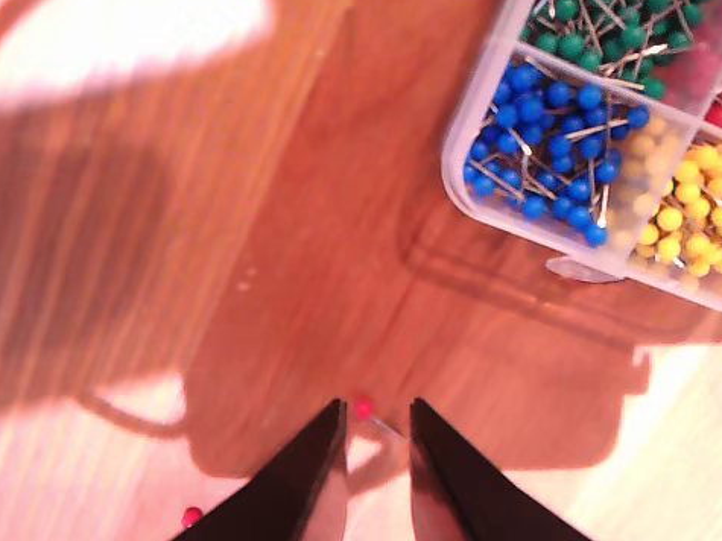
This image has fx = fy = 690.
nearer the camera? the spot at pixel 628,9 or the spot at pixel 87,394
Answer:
spot at pixel 628,9
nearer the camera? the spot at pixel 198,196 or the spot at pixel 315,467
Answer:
spot at pixel 315,467
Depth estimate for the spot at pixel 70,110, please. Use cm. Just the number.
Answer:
11.9
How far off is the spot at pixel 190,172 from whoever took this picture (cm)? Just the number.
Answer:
12.3
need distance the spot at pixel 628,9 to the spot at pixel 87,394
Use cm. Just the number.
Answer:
11.9
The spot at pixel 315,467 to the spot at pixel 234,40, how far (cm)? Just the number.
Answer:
7.1
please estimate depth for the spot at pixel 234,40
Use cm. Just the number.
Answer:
11.6
